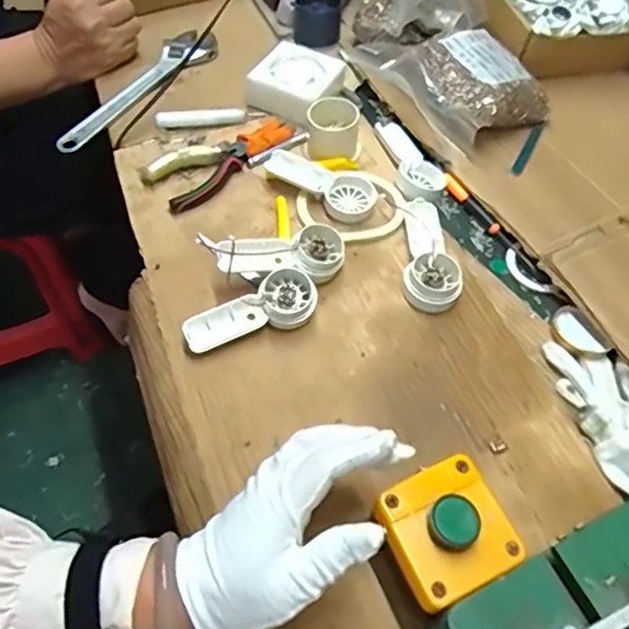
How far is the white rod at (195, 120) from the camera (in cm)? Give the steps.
Edges: (155, 121), (247, 116)
True span: about 9.8 cm
Span in pixels = sqrt((247 - 155)^2 + (121 - 116)^2) = 92 px
Focal length: about 610 px
Depth = focal length * true span / span in pixels = 610 * 9.8 / 92 = 65.0 cm
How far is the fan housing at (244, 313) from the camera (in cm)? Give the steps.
Edges: (187, 348), (315, 285)
True span: about 11.6 cm
Span in pixels = sqrt((315 - 187)^2 + (348 - 285)^2) = 143 px
Depth = focal length * true span / span in pixels = 610 * 11.6 / 143 = 49.5 cm
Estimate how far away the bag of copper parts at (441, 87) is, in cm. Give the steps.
Edges: (348, 52), (547, 118)
True span: about 22.9 cm
Span in pixels = sqrt((547 - 348)^2 + (118 - 52)^2) = 210 px
Depth = focal length * true span / span in pixels = 610 * 22.9 / 210 = 66.5 cm
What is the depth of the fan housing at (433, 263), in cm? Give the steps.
Edges: (428, 202), (428, 314)
True span: about 9.9 cm
Span in pixels = 314 - 202 = 112 px
Depth = focal length * true span / span in pixels = 610 * 9.9 / 112 = 53.9 cm
